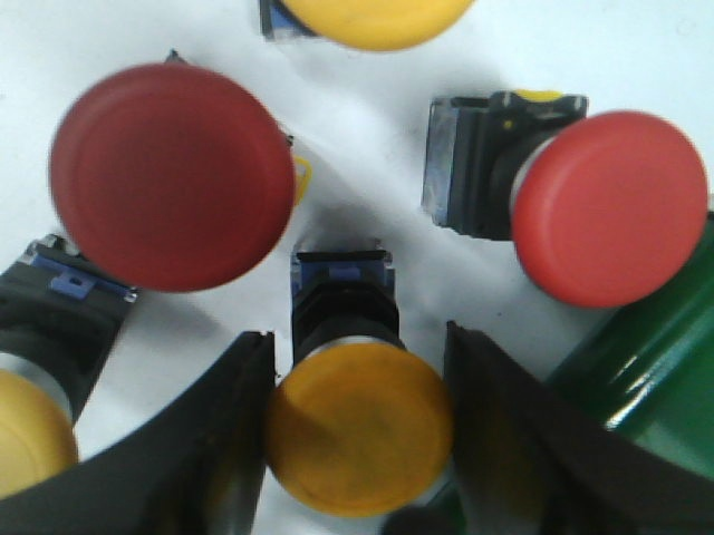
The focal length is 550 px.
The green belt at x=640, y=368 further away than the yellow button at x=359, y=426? yes
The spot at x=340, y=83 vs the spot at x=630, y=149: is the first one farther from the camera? yes
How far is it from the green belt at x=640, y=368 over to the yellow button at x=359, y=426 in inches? 3
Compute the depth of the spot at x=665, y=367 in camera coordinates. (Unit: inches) 5
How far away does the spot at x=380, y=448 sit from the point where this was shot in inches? 4
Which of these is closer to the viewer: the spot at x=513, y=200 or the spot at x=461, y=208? spot at x=513, y=200
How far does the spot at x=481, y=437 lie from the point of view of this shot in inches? 4
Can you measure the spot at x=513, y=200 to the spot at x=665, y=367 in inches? 2
